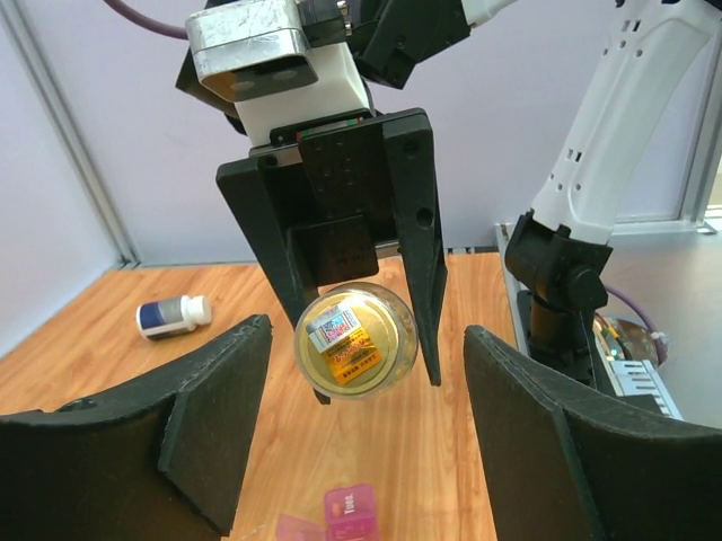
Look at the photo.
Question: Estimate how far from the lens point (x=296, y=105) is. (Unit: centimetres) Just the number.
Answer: 20.0

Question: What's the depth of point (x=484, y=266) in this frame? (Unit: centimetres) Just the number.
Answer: 65.4

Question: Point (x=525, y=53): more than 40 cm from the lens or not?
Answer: yes

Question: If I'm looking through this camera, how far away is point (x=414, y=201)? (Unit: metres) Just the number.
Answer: 0.204

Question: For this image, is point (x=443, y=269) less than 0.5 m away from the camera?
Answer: yes

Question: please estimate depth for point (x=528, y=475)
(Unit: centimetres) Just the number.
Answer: 8.7

